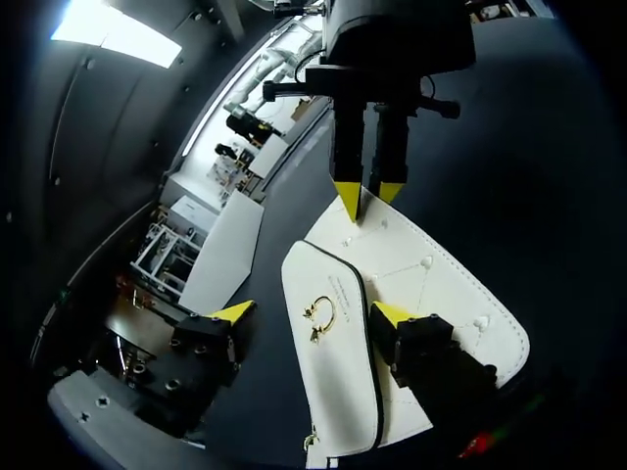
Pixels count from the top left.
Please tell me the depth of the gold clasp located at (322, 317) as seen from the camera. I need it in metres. Somewhere near 0.139 m.
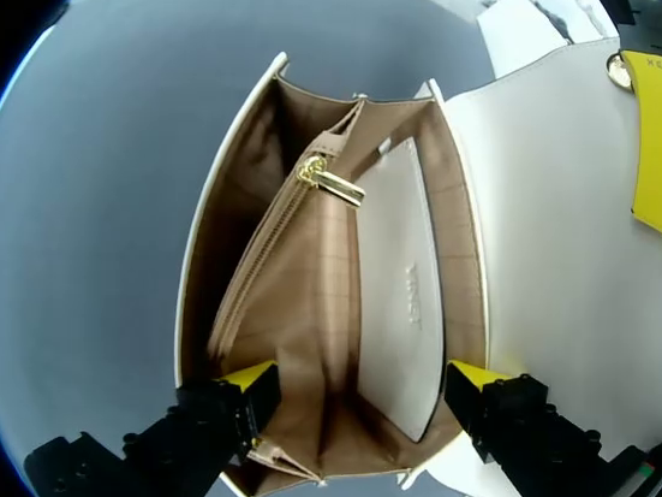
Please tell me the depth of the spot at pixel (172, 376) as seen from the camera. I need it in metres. Somewhere near 0.153 m.
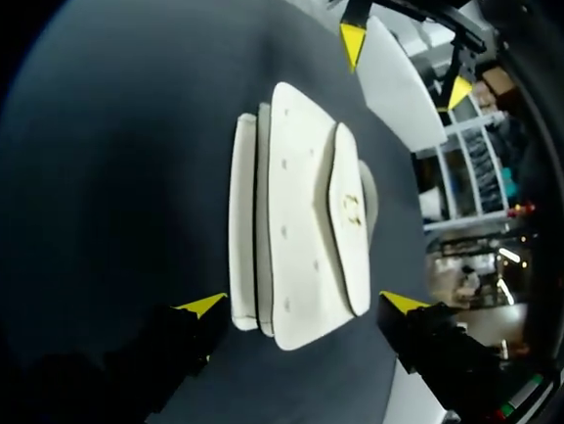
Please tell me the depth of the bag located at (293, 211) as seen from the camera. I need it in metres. Somewhere near 0.137 m.
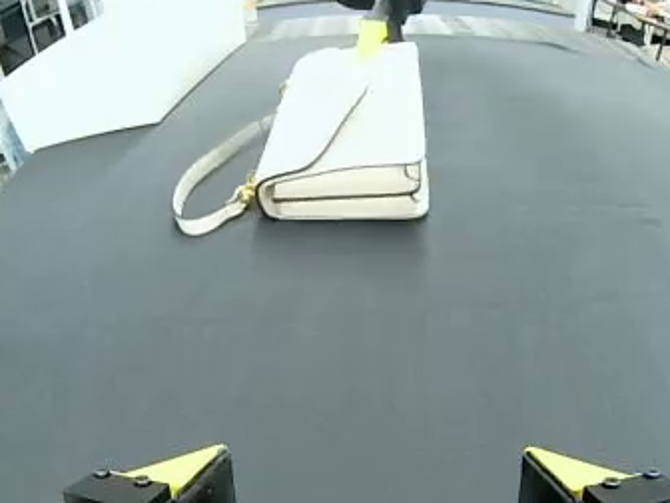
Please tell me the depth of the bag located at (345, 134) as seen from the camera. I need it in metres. Somewhere near 0.331 m.
